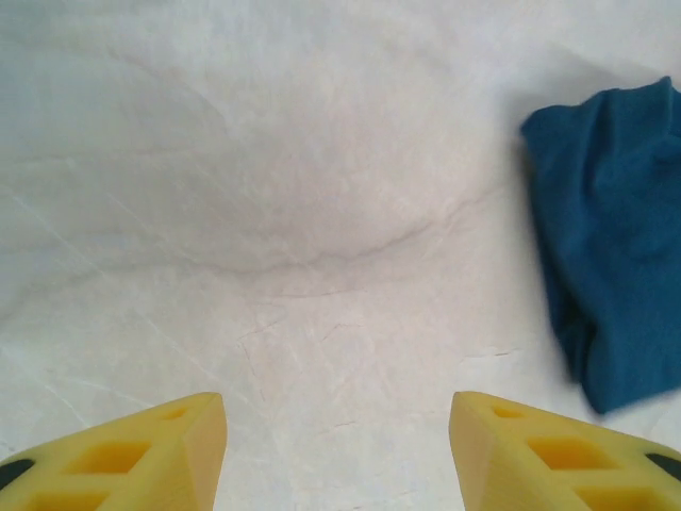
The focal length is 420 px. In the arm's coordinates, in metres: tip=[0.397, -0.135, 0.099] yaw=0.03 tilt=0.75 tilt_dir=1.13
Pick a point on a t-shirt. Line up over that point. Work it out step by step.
T-shirt: pixel (617, 235)
Where the gripper would land: (258, 383)
Gap right in the image: about 0.181 m
Gap up in the image: about 0.069 m
Image right, in the arm's axes = (cos(yaw), sin(yaw)) = (cos(0.03), sin(0.03)) = (1.000, 0.030)
Image up, in the arm's axes = (-sin(yaw), cos(yaw)) = (-0.030, 1.000)
Move = gap right * image right + gap up * image up = 0.181 * (1.000, 0.030) + 0.069 * (-0.030, 1.000) = (0.179, 0.074) m
Goal = tip + move = (0.397, -0.135) + (0.179, 0.074) = (0.576, -0.061) m
Length of the move = sqrt(0.179^2 + 0.074^2) = 0.194 m
Lined up before moving (within 0.02 m)? 0.194 >= 0.02, so no
